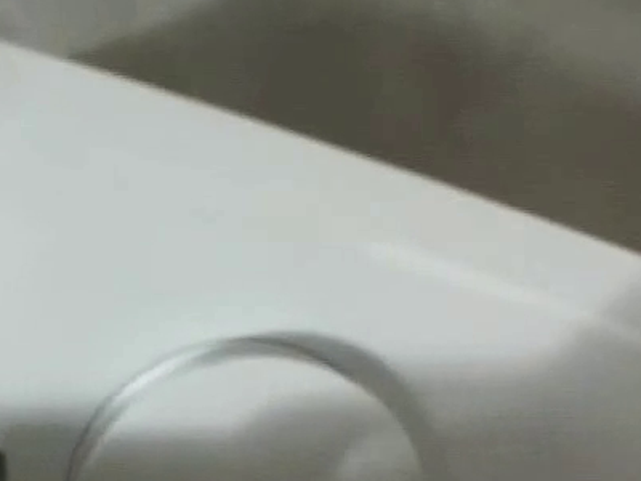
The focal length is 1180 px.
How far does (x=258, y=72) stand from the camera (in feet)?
1.063

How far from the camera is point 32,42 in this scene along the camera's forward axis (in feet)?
1.010

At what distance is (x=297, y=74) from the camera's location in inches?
12.87

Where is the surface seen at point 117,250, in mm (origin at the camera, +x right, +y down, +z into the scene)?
(-27, 1, 158)

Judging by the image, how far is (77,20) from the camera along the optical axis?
1.019 ft

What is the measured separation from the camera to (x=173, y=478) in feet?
0.535

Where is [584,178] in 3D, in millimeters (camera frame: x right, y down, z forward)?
(72, -16, 351)

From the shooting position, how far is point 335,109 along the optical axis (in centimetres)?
33.0

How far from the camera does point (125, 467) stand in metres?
0.161

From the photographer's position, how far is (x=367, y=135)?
334mm

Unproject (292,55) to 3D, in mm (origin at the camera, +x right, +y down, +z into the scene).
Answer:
(-8, -49, 326)

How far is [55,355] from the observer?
0.520 ft
